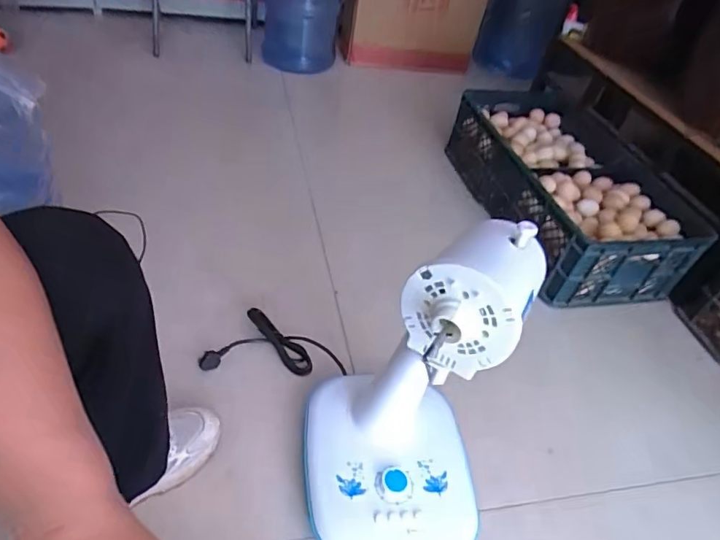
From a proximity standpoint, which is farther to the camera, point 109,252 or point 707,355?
point 707,355

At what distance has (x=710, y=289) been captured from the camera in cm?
104.7

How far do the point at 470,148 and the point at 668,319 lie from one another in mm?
641

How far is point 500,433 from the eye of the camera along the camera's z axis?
84.9 cm

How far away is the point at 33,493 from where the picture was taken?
0.247 metres

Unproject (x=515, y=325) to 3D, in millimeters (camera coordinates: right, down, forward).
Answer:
(142, 51, 472)

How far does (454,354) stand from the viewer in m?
0.519

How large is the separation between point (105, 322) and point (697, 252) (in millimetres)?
1095

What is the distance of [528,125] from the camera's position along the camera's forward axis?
1.360 metres

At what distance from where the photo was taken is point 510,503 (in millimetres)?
786

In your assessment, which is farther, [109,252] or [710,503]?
[710,503]

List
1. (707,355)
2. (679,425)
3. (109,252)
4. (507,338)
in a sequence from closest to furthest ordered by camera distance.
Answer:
(109,252) < (507,338) < (679,425) < (707,355)

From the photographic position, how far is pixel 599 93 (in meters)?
1.406

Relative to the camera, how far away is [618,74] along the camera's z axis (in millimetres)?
1339

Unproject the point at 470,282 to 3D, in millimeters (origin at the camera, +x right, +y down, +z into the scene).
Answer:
(101, 12, 472)

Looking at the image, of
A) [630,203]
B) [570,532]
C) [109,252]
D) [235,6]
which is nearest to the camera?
[109,252]

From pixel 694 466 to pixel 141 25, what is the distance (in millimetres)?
2171

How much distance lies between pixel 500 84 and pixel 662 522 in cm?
139.4

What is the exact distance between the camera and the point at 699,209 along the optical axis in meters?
1.089

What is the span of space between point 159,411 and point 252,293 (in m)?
0.511

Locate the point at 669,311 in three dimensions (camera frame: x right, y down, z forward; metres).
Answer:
(0.667, 0.089, 1.125)

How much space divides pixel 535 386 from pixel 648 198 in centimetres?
57.8
